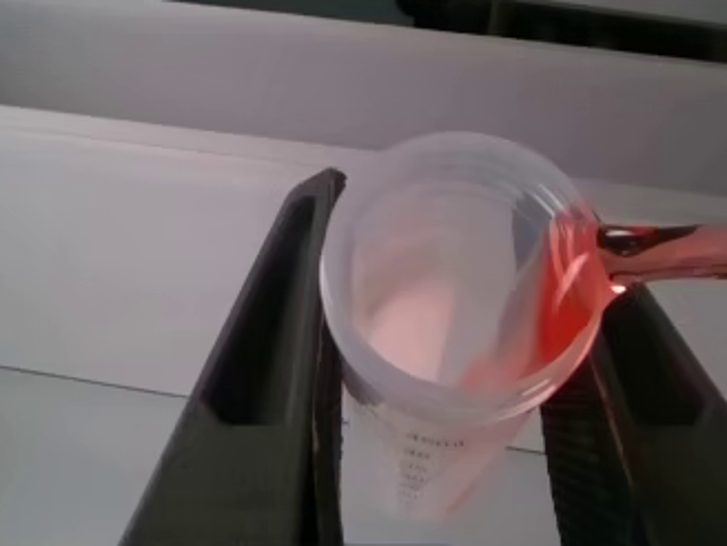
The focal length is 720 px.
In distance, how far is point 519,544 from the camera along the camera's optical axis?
1047mm

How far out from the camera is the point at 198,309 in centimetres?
103.6

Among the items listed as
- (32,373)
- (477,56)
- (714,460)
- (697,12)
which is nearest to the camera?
(714,460)

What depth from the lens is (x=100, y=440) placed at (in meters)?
1.136

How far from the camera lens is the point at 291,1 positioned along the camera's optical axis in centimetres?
152.7

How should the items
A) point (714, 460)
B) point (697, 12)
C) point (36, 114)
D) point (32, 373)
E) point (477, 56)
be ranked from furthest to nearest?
point (697, 12) > point (32, 373) > point (477, 56) > point (36, 114) > point (714, 460)

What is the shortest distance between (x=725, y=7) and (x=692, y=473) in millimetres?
1602

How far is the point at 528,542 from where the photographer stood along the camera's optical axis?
104.7cm

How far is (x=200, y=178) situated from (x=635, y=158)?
638 millimetres

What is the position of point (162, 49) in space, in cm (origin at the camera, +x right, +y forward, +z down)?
(-31.0, 108.7, -34.5)

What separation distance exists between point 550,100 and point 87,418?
867mm

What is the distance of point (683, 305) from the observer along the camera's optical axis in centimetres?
89.2

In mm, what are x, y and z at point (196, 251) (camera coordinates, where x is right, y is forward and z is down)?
(-227, 976, -30)

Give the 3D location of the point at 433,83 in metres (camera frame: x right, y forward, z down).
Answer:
(0.105, 1.062, -0.285)

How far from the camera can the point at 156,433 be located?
3.712ft

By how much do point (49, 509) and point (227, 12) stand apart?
0.810m

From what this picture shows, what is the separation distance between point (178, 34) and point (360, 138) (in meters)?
0.320

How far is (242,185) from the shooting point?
0.906 m

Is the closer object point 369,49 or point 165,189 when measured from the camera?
point 165,189

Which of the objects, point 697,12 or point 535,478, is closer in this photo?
point 535,478

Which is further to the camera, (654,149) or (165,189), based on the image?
(654,149)

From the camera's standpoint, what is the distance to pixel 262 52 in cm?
107.1

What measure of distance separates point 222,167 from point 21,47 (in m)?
0.479
